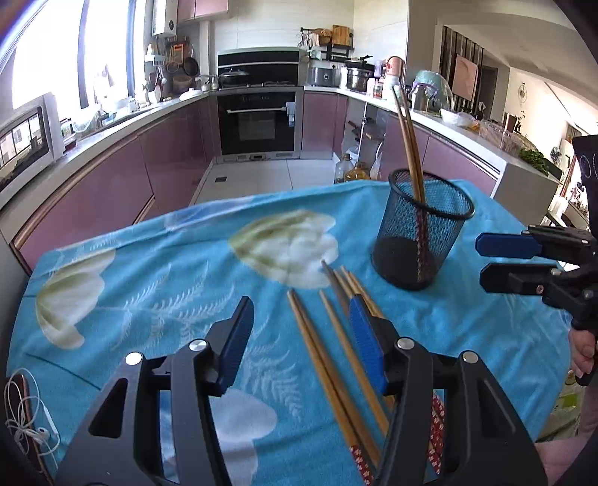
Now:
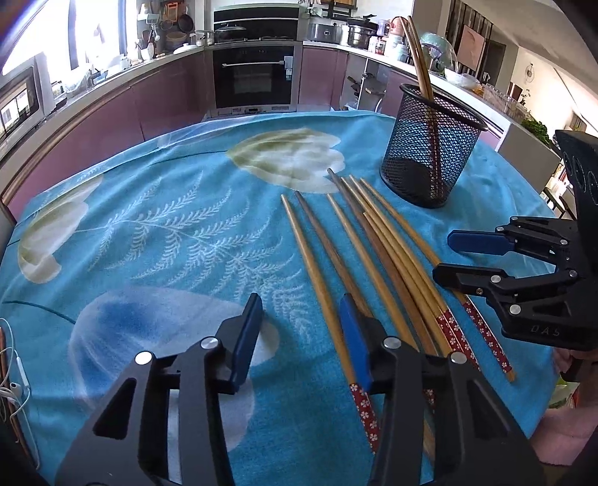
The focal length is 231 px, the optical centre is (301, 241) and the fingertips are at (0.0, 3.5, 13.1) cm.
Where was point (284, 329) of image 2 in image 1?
[280, 412]
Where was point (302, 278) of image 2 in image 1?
[295, 371]
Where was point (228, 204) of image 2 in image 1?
[232, 301]
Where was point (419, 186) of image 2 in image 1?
[406, 275]
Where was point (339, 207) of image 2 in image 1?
[330, 303]
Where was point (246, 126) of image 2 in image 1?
[246, 210]
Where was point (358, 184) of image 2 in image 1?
[348, 276]
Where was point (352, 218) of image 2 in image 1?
[340, 313]
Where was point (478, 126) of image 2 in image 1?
[464, 217]
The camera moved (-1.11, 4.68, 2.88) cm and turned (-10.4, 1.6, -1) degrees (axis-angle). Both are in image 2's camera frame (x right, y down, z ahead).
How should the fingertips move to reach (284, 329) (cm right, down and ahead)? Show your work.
In image 1: (280, 412)
Lens distortion: too large to triangulate
Depth by eye ~ 12.2 cm
Right of the camera ~ -0.9 cm
Down from the camera ~ 4.9 cm
From the fingertips = (right, down, depth) - fingertips = (-0.9, 4.9, 12.2) - (0.0, 3.5, 13.1) = (-0.9, 1.4, -0.9) cm
Between the fingers? maybe
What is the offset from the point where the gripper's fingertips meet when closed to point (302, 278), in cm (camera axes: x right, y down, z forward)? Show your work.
In image 1: (295, 371)
Lens distortion: too large to triangulate
Depth by eye ~ 14.4 cm
Right of the camera = (x - centre x) * depth / focal length = (302 - 301) * 14.4 / 231 = 0.1 cm
Down from the camera = (y - centre y) * depth / focal length = (278 - 241) * 14.4 / 231 = 2.3 cm
From the fingertips = (right, down, depth) - fingertips = (0.1, 2.3, 14.4) - (0.0, 3.5, 13.1) = (0.1, -1.2, 1.3) cm
Between the fingers? no
